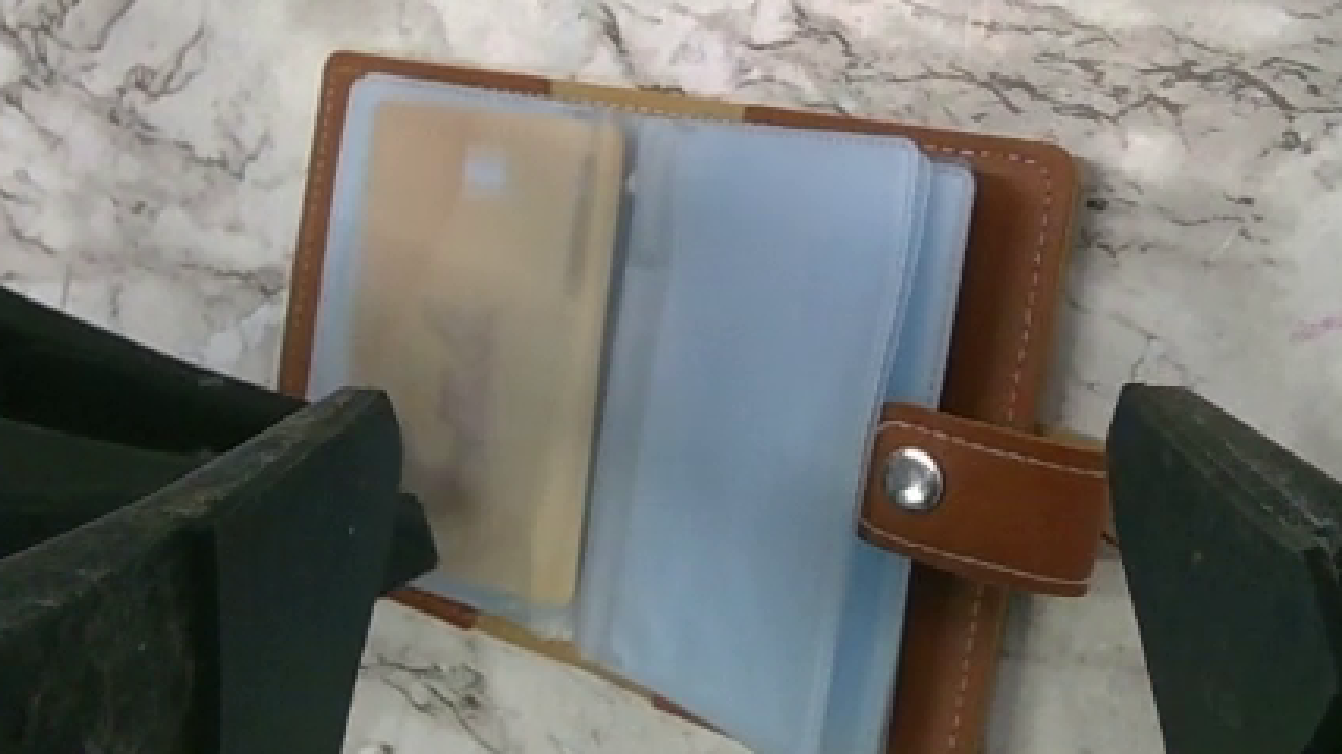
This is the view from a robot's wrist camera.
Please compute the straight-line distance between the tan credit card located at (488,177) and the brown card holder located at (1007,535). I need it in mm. 117mm
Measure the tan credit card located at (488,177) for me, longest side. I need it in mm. 86mm
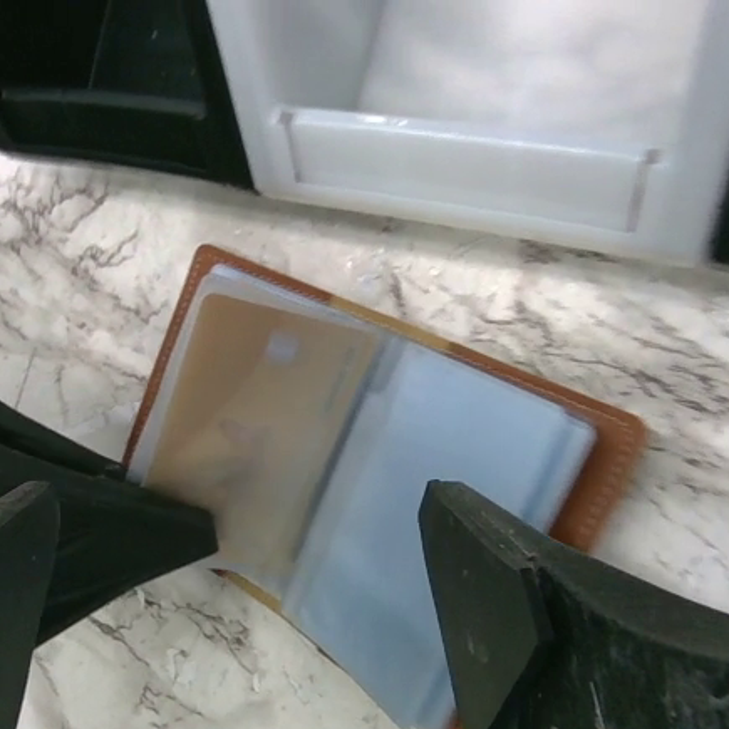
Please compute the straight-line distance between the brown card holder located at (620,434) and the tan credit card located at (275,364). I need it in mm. 97mm
